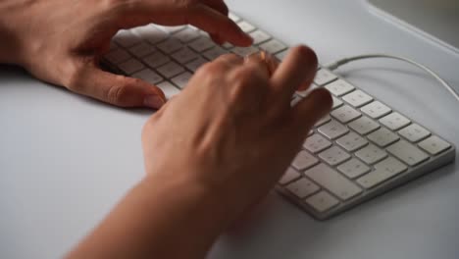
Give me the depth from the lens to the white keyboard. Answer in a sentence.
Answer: The white keyboard appears at a camera distance of 764 millimetres.
